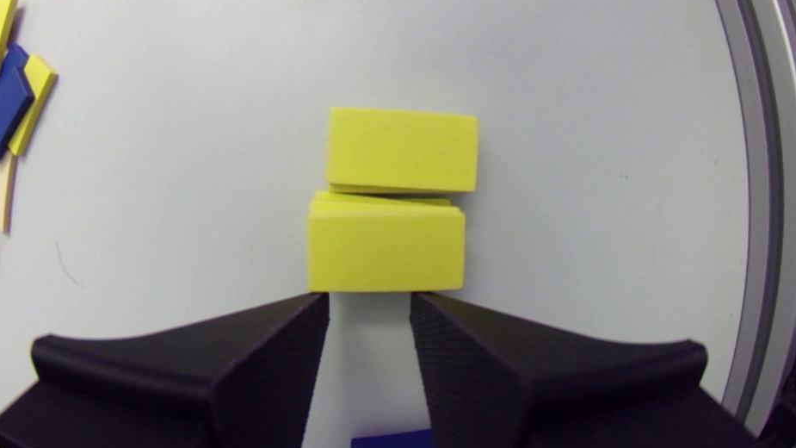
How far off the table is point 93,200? 0.0 cm
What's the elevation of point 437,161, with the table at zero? 1.6 cm
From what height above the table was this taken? 12.3 cm
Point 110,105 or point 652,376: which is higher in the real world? point 652,376
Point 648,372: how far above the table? 8.4 cm
